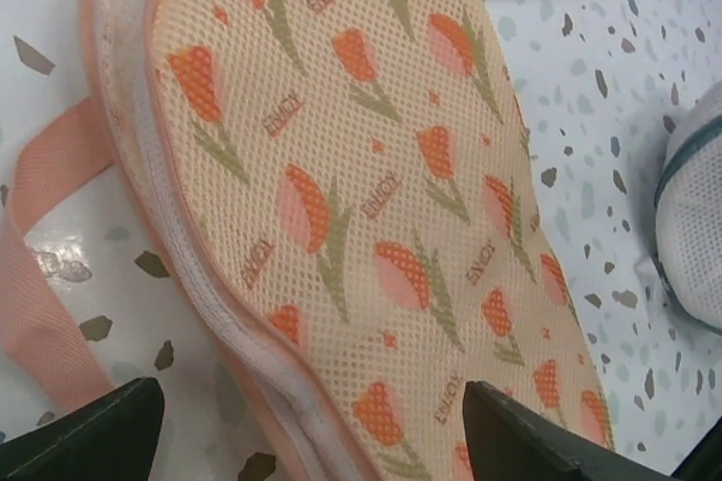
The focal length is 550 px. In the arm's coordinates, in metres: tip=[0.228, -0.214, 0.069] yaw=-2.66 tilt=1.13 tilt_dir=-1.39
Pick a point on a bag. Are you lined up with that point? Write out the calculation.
Bag: at (309, 123)
Spot straight below the gripper: (268, 393)
Error right in the image ≈ 0.012 m
Error up in the image ≈ 0.093 m
Image right, in the arm's axes = (cos(yaw), sin(yaw)) = (cos(-2.66), sin(-2.66)) = (-0.886, -0.463)
Image up, in the arm's axes = (-sin(yaw), cos(yaw)) = (0.463, -0.886)
Move = error right × image right + error up × image up = 0.012 × (-0.886, -0.463) + 0.093 × (0.463, -0.886) = (0.032, -0.088) m
Target = tip + move = (0.228, -0.214) + (0.032, -0.088) = (0.260, -0.302) m
Length of the move = √(0.032² + (-0.088)²) = 0.094 m
Lined up (within 0.02 m)? 0.094 ≥ 0.02, so no
